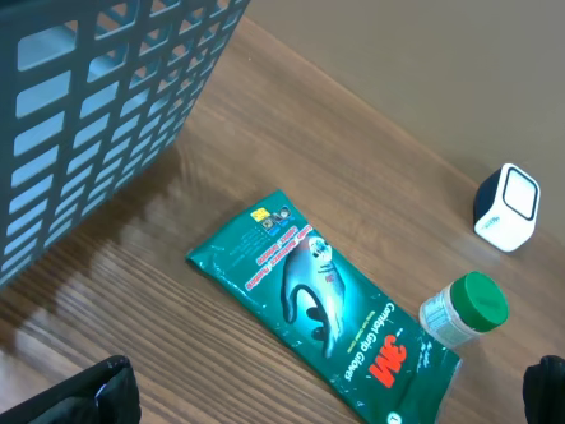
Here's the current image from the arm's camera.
Suppose the picture is rotated 270 degrees counterclockwise. Is the grey grid then in the top or bottom half? Answer: Top
If the bottle at x=466, y=310 and the grey grid were towed in a line straight toward the camera, would the grey grid be in front? Answer: Yes
If the bottle at x=466, y=310 and the grey grid were packed in a box in reverse order from how the photo shows them, which side would the bottle at x=466, y=310 be on, left or right? Answer: Left
Is there more horizontal room between the bottle at x=466, y=310 and the right edge of the photo than between it and the left edge? Answer: No
